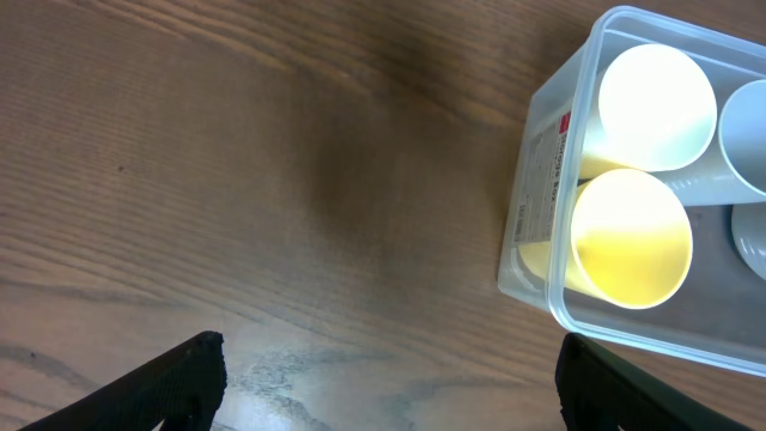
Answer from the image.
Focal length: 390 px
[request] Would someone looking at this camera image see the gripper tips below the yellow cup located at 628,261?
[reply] yes
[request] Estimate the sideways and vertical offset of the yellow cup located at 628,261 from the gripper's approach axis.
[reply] right by 15.4 cm, down by 6.1 cm
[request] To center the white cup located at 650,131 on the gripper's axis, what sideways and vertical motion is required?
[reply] right by 15.6 cm, up by 1.7 cm
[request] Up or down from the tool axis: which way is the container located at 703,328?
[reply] down
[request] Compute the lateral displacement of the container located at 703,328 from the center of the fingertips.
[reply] right by 25.6 cm
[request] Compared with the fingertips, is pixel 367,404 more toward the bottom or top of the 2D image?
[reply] bottom
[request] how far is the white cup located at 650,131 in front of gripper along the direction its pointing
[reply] 15.5 cm
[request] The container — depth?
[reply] 31.1 cm
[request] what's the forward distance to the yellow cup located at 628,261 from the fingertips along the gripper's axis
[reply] 13.6 cm
